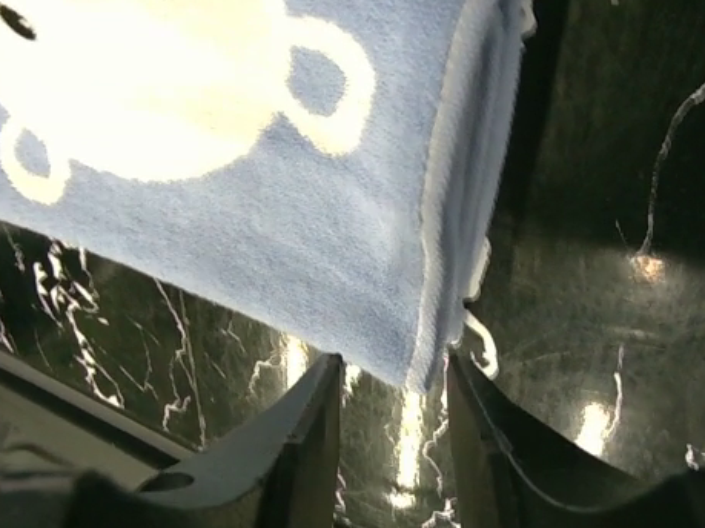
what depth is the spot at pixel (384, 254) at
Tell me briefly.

Maybe 17.3 centimeters.

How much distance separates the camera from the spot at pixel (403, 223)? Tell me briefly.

Estimated at 16.4 centimeters.

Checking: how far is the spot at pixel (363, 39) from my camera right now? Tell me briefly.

14.4 centimeters from the camera.

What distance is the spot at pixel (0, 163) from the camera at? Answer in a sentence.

That's 25.6 centimeters.

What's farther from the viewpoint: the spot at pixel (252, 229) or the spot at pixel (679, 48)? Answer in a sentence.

The spot at pixel (252, 229) sits farther back.

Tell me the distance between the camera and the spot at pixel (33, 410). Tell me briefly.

Close to 41.4 centimeters.

